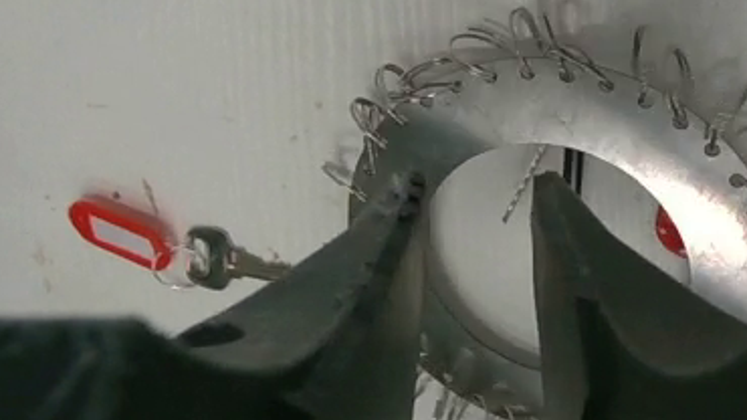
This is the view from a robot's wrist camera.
How far apart are the jaw tips and the red tag at x=118, y=229? Write numbers in words.
=> twenty-two centimetres
